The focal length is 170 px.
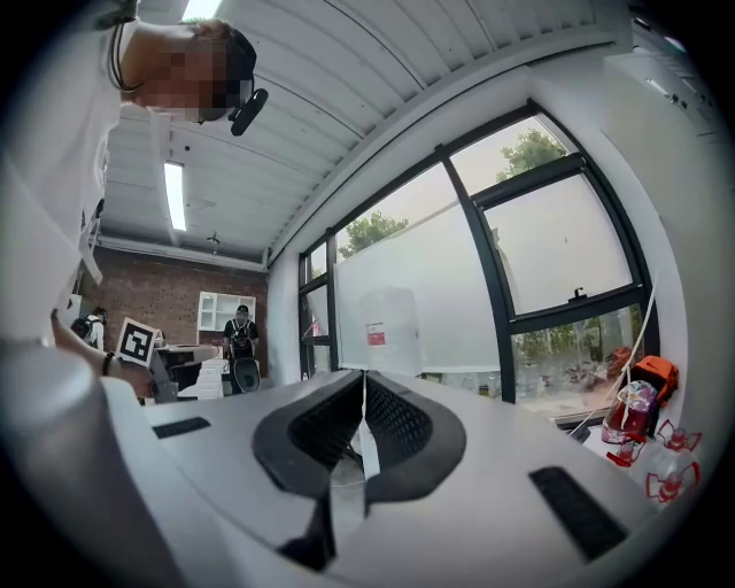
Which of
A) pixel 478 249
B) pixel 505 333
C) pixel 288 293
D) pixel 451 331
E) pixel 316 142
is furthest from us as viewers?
pixel 288 293

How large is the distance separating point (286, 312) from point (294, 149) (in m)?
2.154

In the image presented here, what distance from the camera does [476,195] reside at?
3.229ft

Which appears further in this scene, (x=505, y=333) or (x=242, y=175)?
(x=242, y=175)

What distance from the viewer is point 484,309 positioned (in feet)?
3.185

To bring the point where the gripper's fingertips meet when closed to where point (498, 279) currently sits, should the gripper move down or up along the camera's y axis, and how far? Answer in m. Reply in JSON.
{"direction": "up", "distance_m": 0.104}

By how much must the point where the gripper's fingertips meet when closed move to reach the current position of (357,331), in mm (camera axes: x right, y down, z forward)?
(-101, 399, 1681)

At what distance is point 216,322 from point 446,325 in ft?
11.041

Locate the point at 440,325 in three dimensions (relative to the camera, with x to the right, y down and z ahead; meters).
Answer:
(0.521, 0.267, 1.175)

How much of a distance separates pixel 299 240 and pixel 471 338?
2546mm

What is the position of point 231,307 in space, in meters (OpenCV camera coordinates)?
(-2.440, 0.335, 2.610)

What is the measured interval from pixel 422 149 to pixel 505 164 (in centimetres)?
70.6

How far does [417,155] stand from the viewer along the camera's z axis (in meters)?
1.297

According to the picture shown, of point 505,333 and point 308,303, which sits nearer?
point 505,333

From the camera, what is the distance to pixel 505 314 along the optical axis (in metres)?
0.815

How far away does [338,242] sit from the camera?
2269 mm

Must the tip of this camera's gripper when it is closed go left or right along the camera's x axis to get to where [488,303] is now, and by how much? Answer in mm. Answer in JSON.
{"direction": "right", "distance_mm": 760}

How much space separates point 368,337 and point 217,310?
306.3cm

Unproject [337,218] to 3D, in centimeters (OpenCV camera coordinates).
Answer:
(-40.1, -90.5, 212.9)

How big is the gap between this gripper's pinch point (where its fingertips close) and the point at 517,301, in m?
1.113

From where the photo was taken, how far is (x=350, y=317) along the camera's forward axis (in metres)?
1.885

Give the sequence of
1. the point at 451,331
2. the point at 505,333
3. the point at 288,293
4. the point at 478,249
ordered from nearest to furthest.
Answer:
the point at 505,333 → the point at 478,249 → the point at 451,331 → the point at 288,293

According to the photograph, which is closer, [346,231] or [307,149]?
[307,149]

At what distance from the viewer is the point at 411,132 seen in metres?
1.100

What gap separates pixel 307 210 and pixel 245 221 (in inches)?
44.06

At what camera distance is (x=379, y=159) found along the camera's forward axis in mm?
1335

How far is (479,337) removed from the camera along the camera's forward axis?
0.970m
